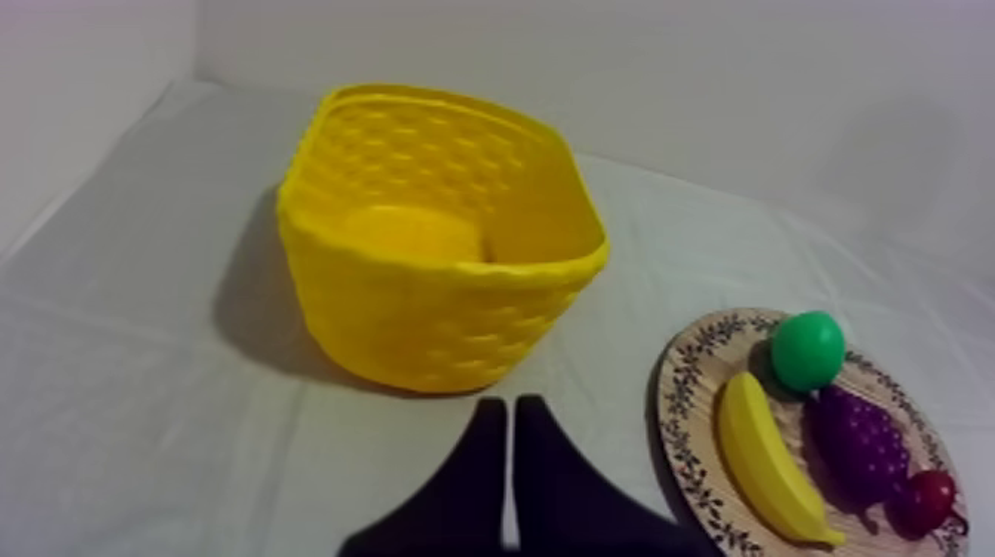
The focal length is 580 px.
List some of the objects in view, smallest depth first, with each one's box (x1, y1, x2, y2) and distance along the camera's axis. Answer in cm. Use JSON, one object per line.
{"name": "red cherry", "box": [894, 470, 968, 536], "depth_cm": 32.1}
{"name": "yellow banana", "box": [718, 372, 845, 547], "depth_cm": 33.7}
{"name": "purple grape bunch", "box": [807, 385, 909, 507], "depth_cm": 34.2}
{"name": "green round fruit", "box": [771, 311, 845, 393], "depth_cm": 40.9}
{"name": "round wooden plate", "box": [657, 308, 967, 557], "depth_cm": 44.6}
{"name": "yellow plastic basket", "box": [277, 84, 607, 393], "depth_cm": 48.3}

